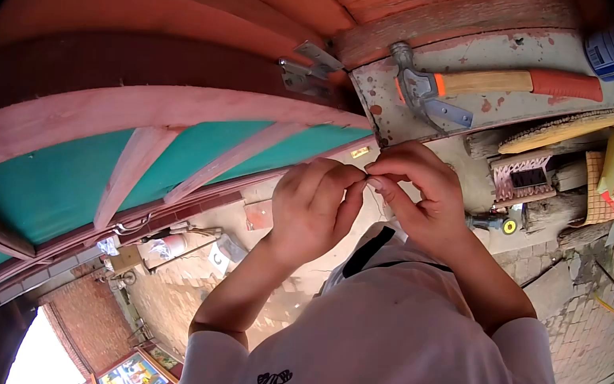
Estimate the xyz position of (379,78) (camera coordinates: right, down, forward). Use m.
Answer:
(0.088, -0.141, 0.265)

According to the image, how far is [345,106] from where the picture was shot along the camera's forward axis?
1.032 ft

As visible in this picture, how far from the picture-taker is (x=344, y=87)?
1.022 ft

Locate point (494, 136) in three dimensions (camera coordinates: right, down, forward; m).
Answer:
(0.870, -0.284, 0.864)

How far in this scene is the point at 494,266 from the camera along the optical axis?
8.70 inches

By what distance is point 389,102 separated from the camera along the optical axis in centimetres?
26.7

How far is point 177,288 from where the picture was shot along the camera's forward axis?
430.1 cm

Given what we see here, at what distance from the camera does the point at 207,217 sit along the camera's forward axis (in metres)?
2.222

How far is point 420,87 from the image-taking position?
0.709ft

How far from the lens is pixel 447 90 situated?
20.6cm

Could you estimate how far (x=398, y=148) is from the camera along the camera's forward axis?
0.674 ft
